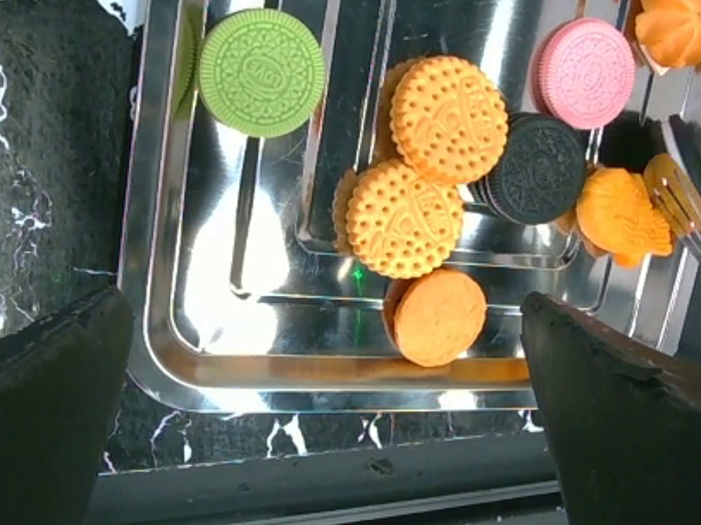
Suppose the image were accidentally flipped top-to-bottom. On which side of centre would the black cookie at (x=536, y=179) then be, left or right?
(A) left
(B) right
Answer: (B) right
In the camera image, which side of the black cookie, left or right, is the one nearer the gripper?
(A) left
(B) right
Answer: (A) left
